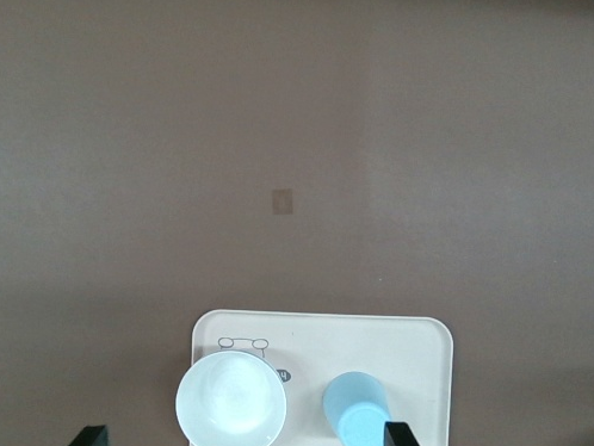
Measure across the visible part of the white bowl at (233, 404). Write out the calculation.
Real size: about 11.7 cm
Opposite edges: (175, 405), (285, 405)
Size in the image = 285 - 175 = 110 px
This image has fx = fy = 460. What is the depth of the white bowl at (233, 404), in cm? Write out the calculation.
Distance = focal length * real size / size in the image = 460 * 11.7 / 110 = 48.9 cm
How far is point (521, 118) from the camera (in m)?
0.54
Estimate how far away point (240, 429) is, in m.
0.53
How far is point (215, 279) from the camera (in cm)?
54.8
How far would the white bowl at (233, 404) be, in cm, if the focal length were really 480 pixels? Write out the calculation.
Distance = focal length * real size / size in the image = 480 * 11.7 / 110 = 51.1 cm
